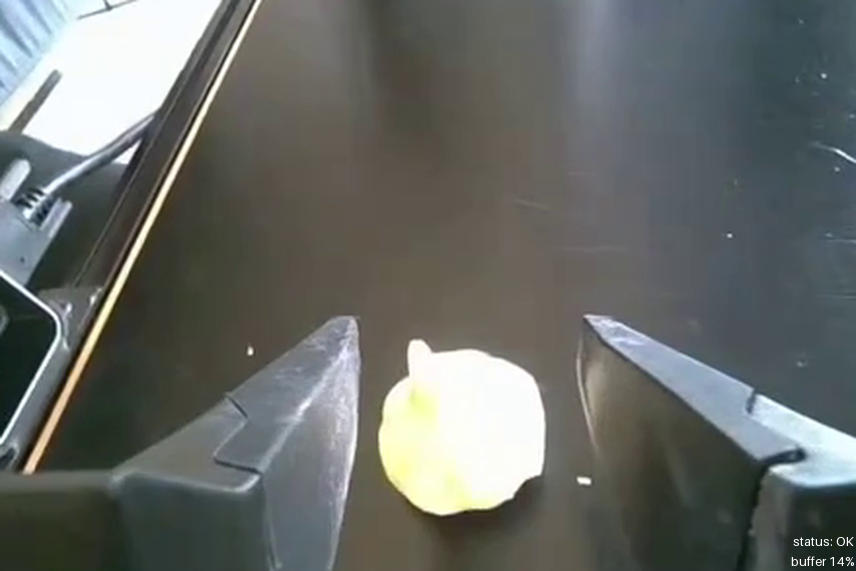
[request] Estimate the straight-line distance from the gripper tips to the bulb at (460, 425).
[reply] About 3.7cm from the bulb at (460, 425).
